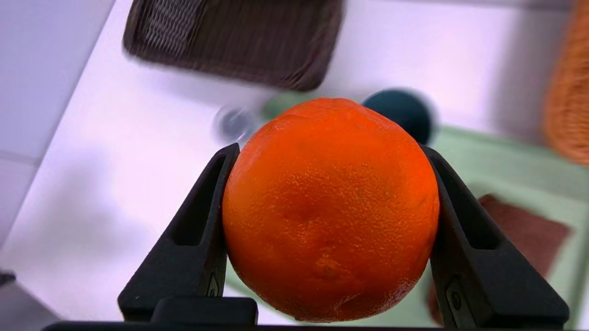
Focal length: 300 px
I'm wondering whether the orange located at column 332, row 202 is less wide than 4 centimeters. Return a boolean.
False
